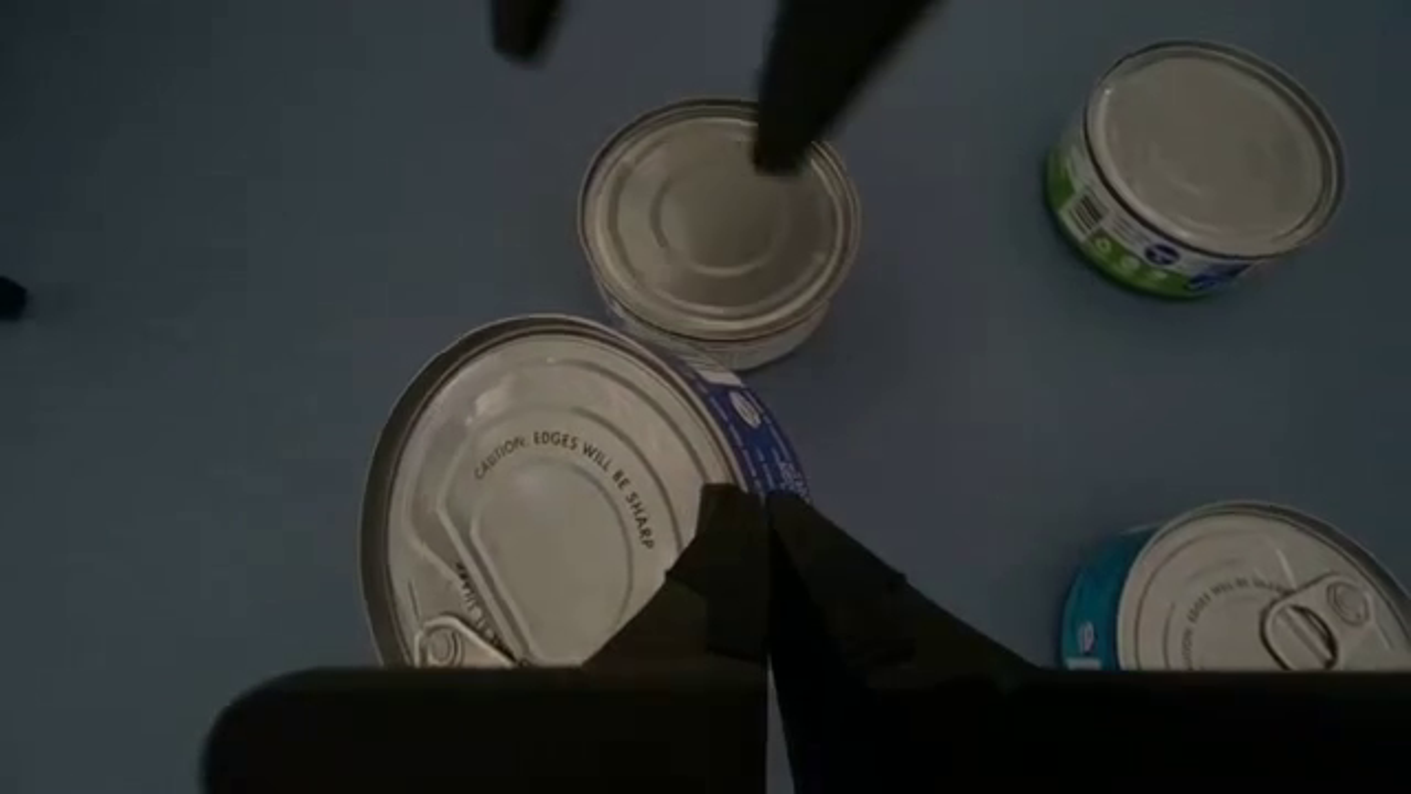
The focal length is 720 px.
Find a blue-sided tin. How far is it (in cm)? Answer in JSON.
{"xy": [1237, 587], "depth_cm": 19.1}
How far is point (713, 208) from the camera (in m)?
0.22
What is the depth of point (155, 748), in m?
0.19
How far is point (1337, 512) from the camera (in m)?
0.23
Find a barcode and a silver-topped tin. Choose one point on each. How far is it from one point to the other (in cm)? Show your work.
Barcode: pixel (1090, 212), depth ≈ 23.9 cm
Silver-topped tin: pixel (717, 241), depth ≈ 21.6 cm
Difference across the image ≈ 12.7 cm
Depth difference = 23.9 − 21.6 = 2.3 cm
Straight-line distance = √(difference across the image² + depth difference²) = √(12.7² + 2.3²) = 12.9 cm
